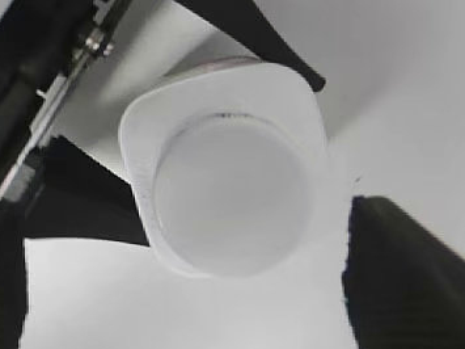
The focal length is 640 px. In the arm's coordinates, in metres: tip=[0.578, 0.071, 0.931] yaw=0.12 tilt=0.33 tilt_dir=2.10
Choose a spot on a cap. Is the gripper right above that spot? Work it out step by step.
Cap: at (231, 193)
Going straight down, the gripper lands at: (205, 202)
Error right in the image ≈ 0.006 m
Error up in the image ≈ 0.002 m
Image right, in the arm's axes = (cos(yaw), sin(yaw)) = (cos(0.12), sin(0.12)) = (0.993, 0.120)
Image up, in the arm's axes = (-sin(yaw), cos(yaw)) = (-0.120, 0.993)
Move = error right * image right + error up * image up = 0.006 * (0.993, 0.120) + 0.002 * (-0.120, 0.993) = (0.006, 0.003) m
Target = tip + move = (0.578, 0.071) + (0.006, 0.003) = (0.584, 0.074) m
Distance to move = sqrt(0.006^2 + 0.003^2) = 0.007 m
Lined up (within 0.02 m)? 0.007 < 0.02, so yes
